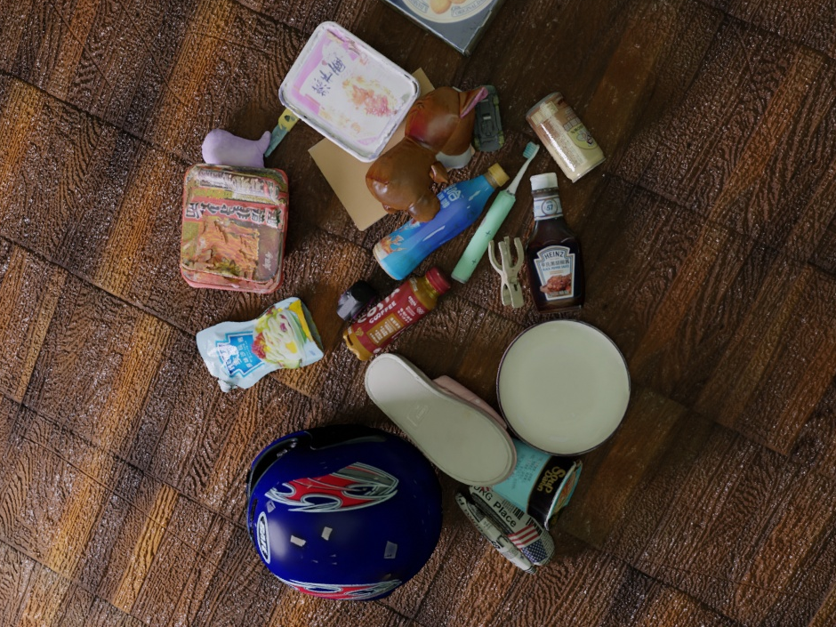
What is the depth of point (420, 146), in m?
1.058
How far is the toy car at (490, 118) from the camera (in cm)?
115.0
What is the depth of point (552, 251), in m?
1.129
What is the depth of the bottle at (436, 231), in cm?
116.8
